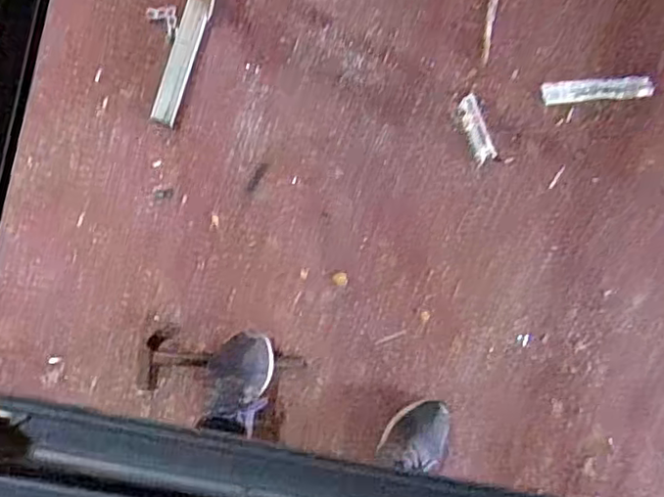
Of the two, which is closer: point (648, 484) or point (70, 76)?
point (70, 76)

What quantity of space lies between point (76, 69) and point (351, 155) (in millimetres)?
502

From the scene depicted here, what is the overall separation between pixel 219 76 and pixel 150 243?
32.0 cm

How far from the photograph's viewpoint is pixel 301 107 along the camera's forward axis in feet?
3.751

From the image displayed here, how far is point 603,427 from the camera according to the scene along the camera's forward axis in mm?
1230

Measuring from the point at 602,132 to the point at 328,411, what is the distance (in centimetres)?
72.9

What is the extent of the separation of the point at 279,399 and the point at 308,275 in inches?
9.19

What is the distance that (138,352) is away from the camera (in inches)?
45.27

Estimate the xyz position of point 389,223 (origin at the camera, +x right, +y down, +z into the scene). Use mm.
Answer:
(106, -46, 1178)

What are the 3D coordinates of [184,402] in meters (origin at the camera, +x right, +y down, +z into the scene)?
(-0.269, 0.281, 1.162)

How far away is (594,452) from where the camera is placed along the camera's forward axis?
1.234 m

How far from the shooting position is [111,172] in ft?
3.686

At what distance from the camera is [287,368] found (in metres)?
1.170

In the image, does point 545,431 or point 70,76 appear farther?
point 545,431

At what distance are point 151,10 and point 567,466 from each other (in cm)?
114.1

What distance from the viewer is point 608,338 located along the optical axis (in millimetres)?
1205

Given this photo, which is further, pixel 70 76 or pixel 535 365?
pixel 535 365

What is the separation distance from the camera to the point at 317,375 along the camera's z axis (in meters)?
1.180

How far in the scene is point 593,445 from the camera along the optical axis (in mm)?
1233

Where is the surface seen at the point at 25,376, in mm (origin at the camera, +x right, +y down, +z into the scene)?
(-542, 227, 1130)

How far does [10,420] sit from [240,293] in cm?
86.1
